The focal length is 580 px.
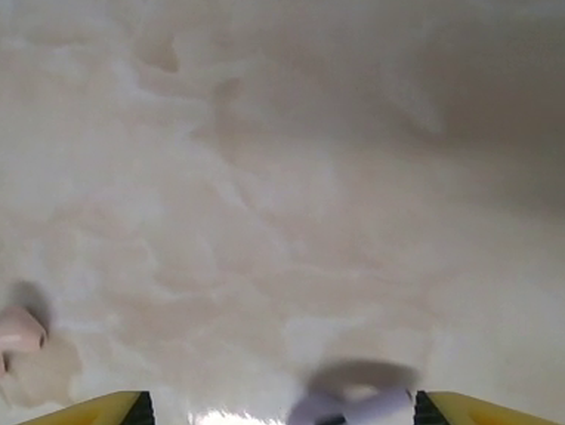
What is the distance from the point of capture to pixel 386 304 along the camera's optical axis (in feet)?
0.468

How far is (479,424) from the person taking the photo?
0.260 ft

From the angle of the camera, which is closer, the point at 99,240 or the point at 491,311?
the point at 491,311

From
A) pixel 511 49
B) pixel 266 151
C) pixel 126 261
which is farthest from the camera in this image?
pixel 126 261

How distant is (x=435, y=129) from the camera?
132 mm

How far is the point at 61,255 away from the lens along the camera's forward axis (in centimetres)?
17.7

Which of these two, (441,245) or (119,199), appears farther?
(119,199)

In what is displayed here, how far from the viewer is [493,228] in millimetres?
131

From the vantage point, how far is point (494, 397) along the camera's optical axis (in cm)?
13.7

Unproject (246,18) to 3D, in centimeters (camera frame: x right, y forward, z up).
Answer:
(-0.9, 14.3, 4.8)

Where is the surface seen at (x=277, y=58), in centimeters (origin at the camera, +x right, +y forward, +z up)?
(-0.1, 14.2, 3.8)

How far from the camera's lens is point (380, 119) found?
13.6 centimetres

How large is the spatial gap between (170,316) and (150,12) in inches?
3.28

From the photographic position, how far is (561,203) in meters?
0.125

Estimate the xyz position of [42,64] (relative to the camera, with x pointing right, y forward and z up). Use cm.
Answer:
(-7.0, 16.8, 4.3)

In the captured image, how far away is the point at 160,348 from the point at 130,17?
9.3 cm

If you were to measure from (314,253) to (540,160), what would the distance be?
5.7cm

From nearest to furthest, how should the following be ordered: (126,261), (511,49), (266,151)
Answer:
(511,49)
(266,151)
(126,261)

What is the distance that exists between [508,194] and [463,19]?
3.9 centimetres

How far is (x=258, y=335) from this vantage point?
15.7 cm

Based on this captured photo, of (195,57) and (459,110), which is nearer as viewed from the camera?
(459,110)

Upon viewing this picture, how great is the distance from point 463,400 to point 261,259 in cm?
7.6
